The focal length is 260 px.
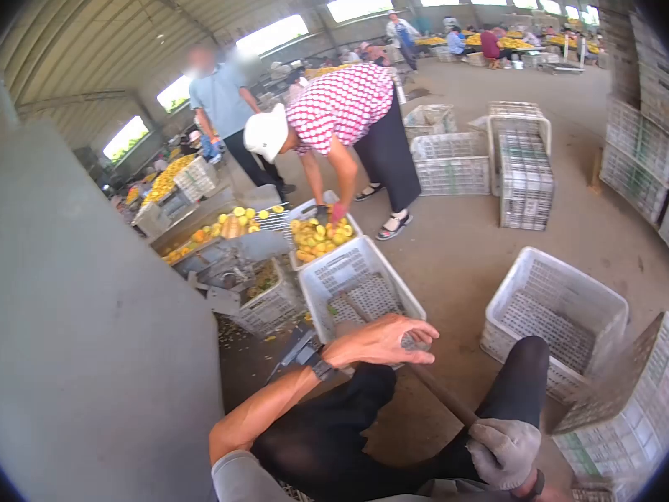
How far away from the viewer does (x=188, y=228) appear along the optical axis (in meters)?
1.32

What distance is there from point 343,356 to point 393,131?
4.125ft

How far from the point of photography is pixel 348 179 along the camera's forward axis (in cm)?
118.3

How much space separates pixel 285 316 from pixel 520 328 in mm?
1108

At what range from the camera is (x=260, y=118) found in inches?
40.38

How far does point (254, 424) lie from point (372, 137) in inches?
58.02

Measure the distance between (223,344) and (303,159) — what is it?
1.16 m

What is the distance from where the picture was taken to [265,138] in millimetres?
1023

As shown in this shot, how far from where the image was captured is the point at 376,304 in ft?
3.98

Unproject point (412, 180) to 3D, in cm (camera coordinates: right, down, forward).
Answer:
(44.7, -40.2, 139.2)

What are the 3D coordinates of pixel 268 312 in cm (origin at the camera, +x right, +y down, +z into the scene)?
(-32.5, 30.2, 121.0)

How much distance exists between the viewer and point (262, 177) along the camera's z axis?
2178 mm

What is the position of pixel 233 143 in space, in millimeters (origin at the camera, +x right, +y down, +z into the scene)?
(-803, -862, 1812)

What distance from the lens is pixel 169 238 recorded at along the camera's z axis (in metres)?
1.32

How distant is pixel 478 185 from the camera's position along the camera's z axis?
4.339ft

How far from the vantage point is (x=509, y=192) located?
0.96 meters

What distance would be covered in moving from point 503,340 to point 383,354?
605 millimetres

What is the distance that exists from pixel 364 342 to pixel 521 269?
0.86 m
